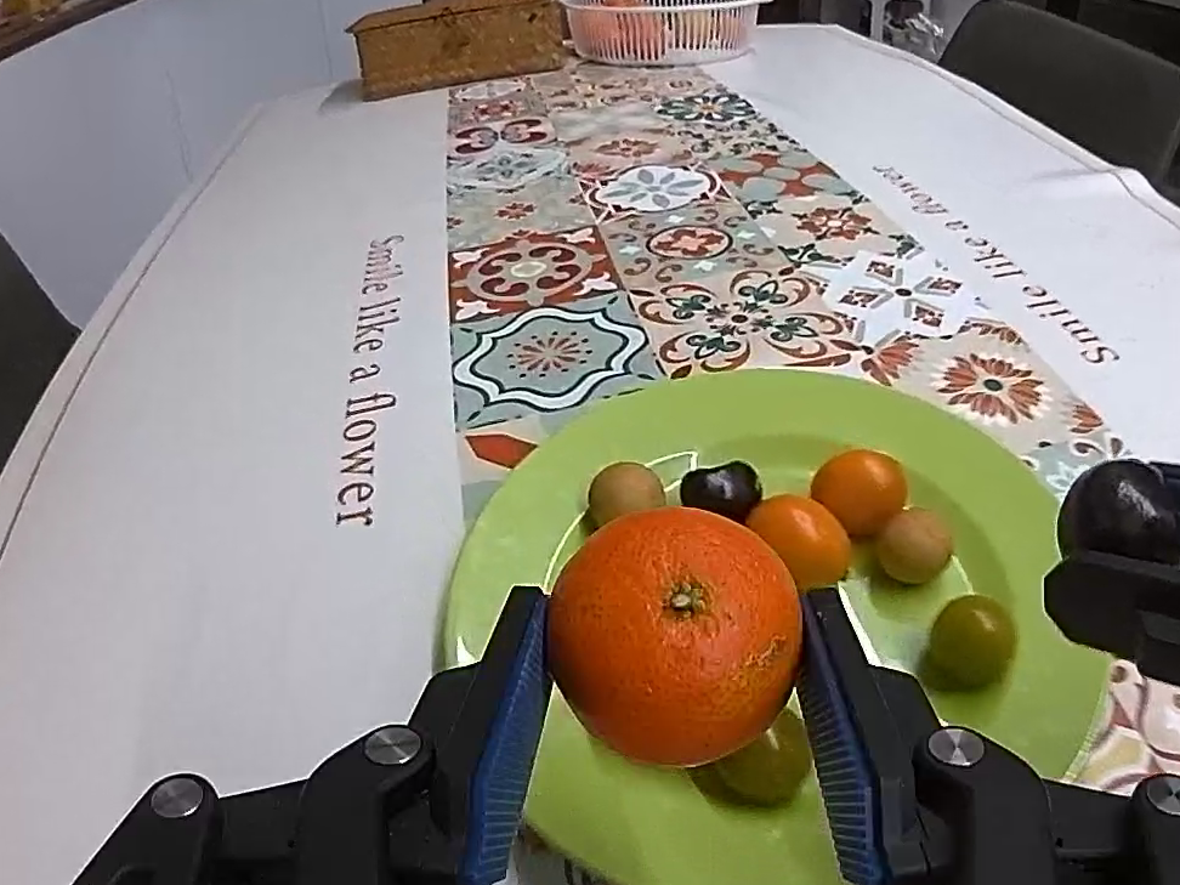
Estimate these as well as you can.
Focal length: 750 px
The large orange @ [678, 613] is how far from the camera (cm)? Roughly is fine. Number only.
10
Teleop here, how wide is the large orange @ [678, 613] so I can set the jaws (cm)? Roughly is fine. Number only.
4
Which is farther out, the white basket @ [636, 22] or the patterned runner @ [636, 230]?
white basket
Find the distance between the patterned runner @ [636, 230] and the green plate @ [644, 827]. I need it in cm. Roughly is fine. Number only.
38
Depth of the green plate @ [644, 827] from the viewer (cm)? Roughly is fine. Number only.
18
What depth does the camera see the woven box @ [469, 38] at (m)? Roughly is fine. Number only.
0.78
